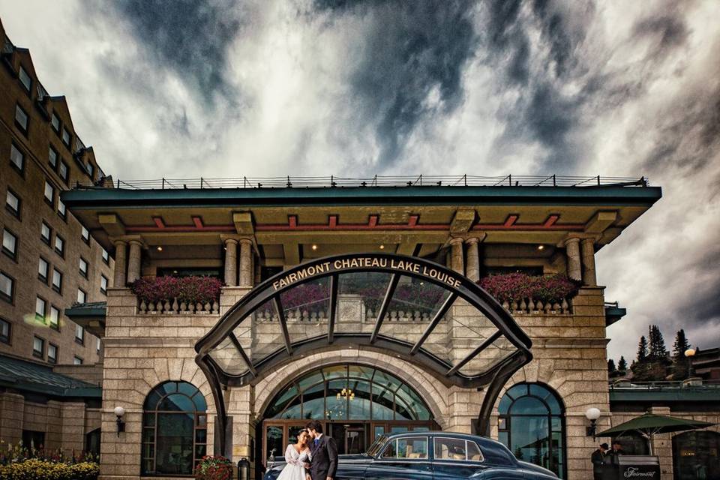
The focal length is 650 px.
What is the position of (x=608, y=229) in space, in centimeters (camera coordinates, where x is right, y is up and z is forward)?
(878, 36, 2303)

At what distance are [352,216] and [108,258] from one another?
35.9 m

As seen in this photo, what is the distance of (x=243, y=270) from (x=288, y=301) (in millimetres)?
8508

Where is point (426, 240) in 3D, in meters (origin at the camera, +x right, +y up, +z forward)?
(2.39, -0.01, 23.44)

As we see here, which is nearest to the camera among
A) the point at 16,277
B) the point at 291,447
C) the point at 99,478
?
the point at 291,447

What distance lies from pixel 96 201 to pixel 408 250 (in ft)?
36.2

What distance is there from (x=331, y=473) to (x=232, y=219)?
44.5ft

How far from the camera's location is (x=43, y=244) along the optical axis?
3922 centimetres

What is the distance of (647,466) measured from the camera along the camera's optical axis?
54.6 ft

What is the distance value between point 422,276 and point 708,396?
1441 centimetres

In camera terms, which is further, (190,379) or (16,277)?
(16,277)

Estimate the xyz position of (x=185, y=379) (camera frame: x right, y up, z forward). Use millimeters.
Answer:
(-5556, -4433, 20781)

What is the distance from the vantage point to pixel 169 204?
2170cm

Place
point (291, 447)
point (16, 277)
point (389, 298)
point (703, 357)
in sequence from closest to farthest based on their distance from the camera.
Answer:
1. point (291, 447)
2. point (389, 298)
3. point (16, 277)
4. point (703, 357)

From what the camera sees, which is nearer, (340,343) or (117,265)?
(340,343)

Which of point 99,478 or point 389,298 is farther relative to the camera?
point 99,478

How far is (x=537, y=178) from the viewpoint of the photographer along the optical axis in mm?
22625

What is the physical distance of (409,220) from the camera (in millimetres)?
22609

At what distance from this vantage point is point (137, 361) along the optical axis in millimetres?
21016

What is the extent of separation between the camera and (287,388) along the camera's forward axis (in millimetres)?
21719

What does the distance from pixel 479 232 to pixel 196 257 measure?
10641 mm

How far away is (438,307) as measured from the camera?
1410 cm

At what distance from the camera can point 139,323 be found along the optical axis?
21406 mm
